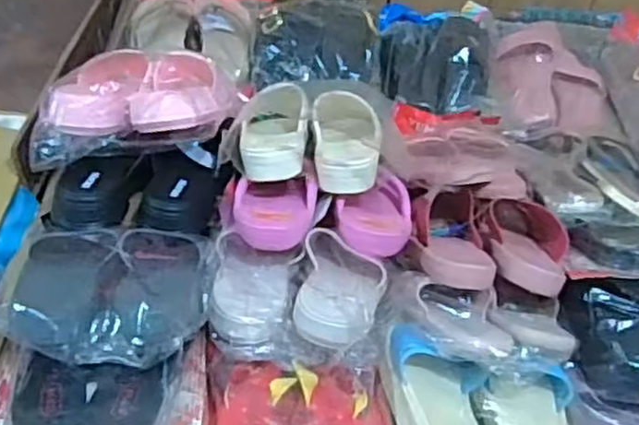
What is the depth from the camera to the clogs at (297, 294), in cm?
76.1
